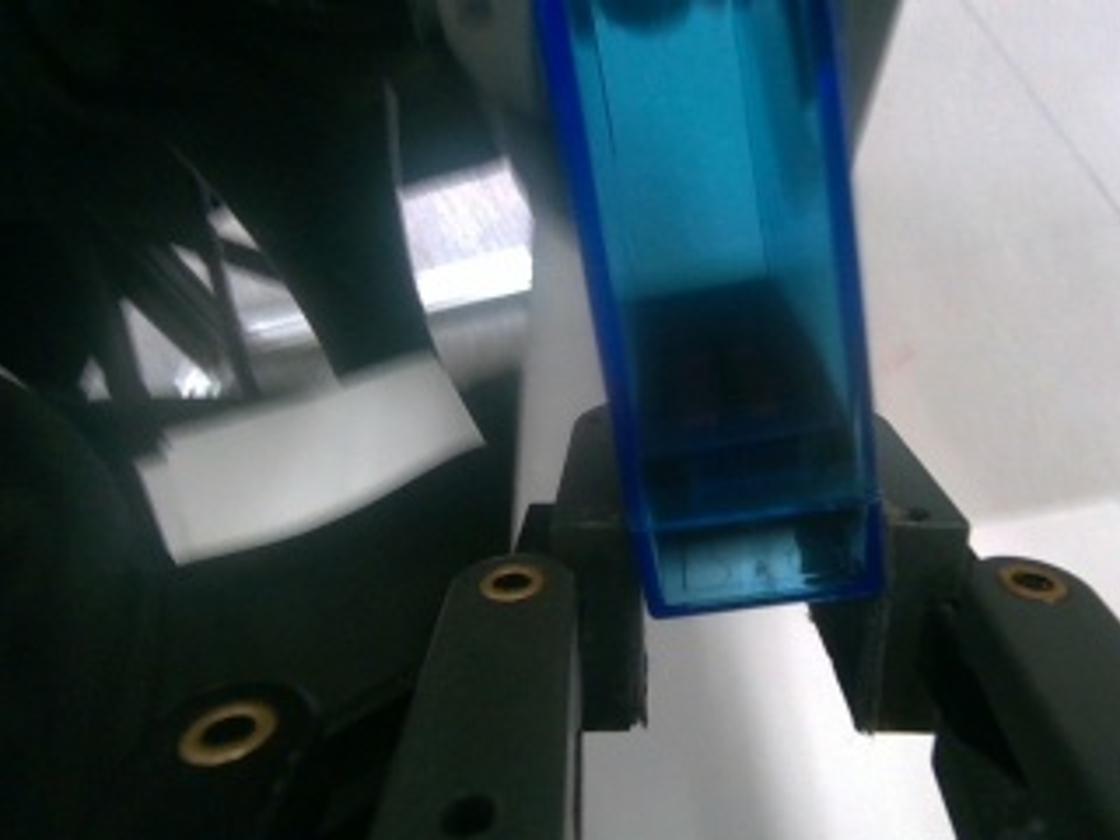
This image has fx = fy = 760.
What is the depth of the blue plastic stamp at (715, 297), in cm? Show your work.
True size ≈ 2.5 cm
Edges: (592, 309), (860, 283)
Apparent size = √((860 - 592)² + (309 - 283)²) = 269 px
Distance from the camera = focal length × true size / apparent size = 760 × 2.5 / 269 = 7.1 cm
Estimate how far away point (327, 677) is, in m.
0.210
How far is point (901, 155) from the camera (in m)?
0.277
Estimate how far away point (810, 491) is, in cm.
7.6
